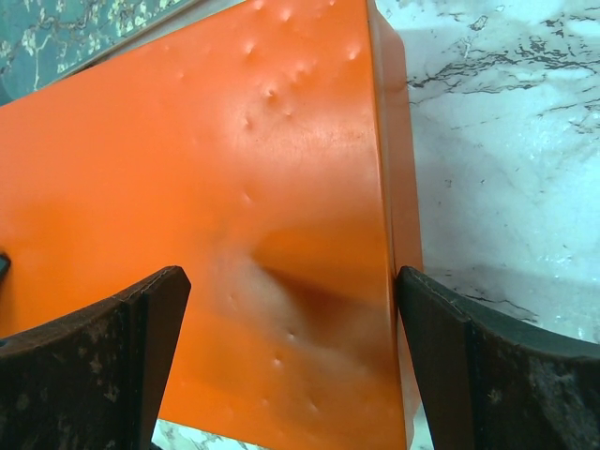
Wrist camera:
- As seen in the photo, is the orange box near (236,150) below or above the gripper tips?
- Above.
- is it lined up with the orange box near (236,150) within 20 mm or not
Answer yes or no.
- No.
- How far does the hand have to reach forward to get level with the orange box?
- About 45 mm.
